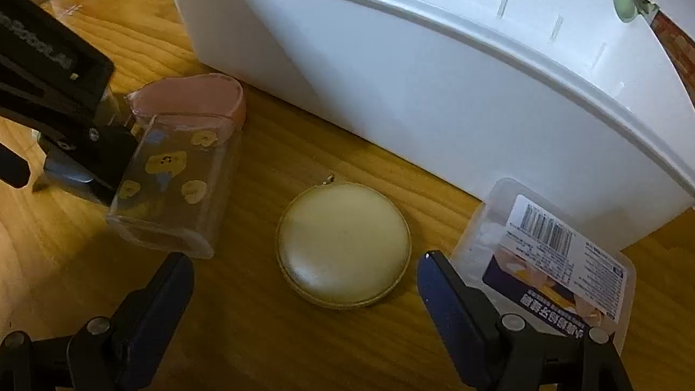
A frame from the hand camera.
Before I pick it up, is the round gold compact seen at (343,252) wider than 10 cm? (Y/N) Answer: N
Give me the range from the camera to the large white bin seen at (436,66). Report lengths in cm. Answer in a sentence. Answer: Measured from the camera, the large white bin seen at (436,66) is 11.0 cm away.
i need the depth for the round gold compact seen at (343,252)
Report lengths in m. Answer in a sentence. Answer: The distance between the lens and the round gold compact seen at (343,252) is 0.122 m.
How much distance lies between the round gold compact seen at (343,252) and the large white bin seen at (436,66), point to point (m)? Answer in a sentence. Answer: Measured in 3D, the distance from the round gold compact seen at (343,252) to the large white bin seen at (436,66) is 0.077 m.
